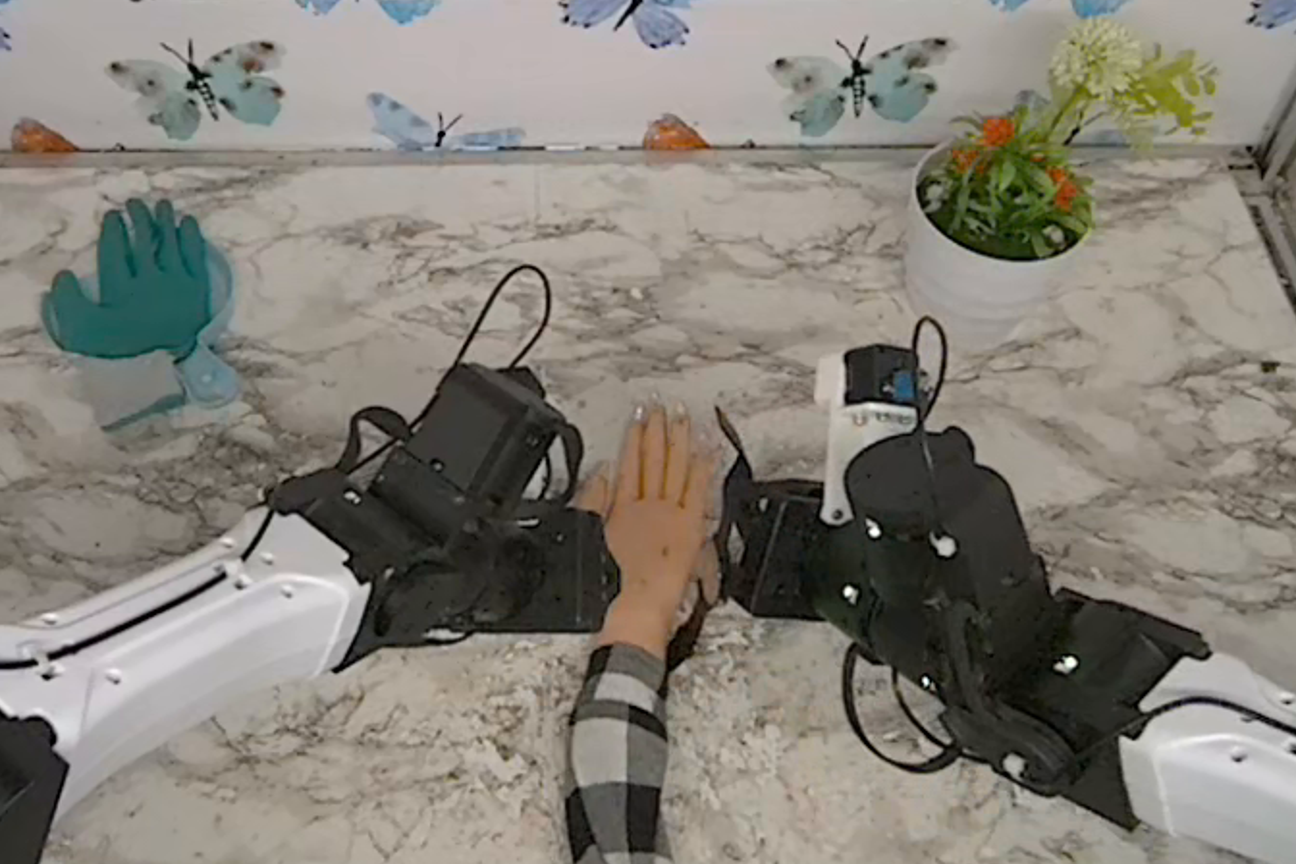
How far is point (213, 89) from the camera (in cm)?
122.6
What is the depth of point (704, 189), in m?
1.220
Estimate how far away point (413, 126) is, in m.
1.258
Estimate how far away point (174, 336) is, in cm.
108.9
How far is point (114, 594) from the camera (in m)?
0.545
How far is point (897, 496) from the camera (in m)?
0.627
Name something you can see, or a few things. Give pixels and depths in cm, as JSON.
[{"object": "potted plant white pot", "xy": [1003, 203], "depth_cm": 100.0}, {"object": "green rubber glove", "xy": [166, 284], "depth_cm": 114.1}]
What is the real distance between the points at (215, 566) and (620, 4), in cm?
71.1
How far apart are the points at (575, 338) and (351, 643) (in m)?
0.521
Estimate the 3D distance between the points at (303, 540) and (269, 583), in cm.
4.1
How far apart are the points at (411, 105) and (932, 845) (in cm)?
70.2
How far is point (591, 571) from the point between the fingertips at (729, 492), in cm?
9.8
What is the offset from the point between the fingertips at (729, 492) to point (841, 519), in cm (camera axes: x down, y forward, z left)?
0.0, -9.8, -4.2
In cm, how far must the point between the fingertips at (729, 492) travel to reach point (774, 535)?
11.0
